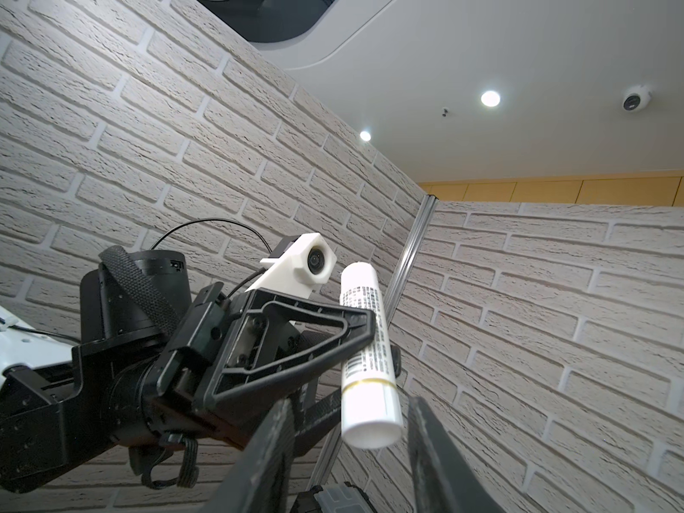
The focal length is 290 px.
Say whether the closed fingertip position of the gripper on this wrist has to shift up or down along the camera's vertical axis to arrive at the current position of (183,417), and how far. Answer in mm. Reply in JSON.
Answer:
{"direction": "down", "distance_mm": 31}

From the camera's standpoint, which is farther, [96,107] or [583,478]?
[96,107]

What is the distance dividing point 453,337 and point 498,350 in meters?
0.121

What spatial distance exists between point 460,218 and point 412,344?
39.0 centimetres

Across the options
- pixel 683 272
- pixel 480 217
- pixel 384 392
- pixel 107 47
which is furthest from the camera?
pixel 480 217

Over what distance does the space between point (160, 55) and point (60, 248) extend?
1.276 ft

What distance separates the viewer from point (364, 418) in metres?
0.113

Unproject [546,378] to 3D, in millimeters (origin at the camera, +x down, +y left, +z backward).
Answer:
(227, -412, -567)

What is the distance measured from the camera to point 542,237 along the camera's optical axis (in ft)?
2.176

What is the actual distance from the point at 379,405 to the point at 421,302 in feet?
2.667

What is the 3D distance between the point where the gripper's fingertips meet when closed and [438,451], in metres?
0.031

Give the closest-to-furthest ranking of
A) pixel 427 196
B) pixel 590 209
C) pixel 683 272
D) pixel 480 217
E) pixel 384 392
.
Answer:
pixel 384 392 < pixel 683 272 < pixel 590 209 < pixel 480 217 < pixel 427 196

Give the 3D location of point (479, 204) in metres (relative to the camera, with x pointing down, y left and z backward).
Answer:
(-0.143, -0.407, -0.837)

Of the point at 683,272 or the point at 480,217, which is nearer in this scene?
the point at 683,272

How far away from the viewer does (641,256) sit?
0.509m

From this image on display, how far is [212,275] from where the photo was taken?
68.7 cm

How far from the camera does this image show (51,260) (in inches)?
21.40

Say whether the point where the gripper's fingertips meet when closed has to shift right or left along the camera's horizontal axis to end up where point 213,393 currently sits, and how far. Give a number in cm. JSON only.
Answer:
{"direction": "left", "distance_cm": 6.6}

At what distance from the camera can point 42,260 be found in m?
0.538

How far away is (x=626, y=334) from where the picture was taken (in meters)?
0.493

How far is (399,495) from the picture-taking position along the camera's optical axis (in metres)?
0.732

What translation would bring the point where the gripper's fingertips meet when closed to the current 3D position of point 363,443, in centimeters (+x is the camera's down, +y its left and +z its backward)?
(2.2, -0.5, -2.3)

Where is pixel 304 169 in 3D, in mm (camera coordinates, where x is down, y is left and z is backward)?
(-212, 98, -752)

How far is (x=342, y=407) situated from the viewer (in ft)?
0.411

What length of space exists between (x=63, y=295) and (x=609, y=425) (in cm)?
99.6

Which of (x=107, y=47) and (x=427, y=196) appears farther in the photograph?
(x=427, y=196)

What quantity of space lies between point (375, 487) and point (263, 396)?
2.782ft
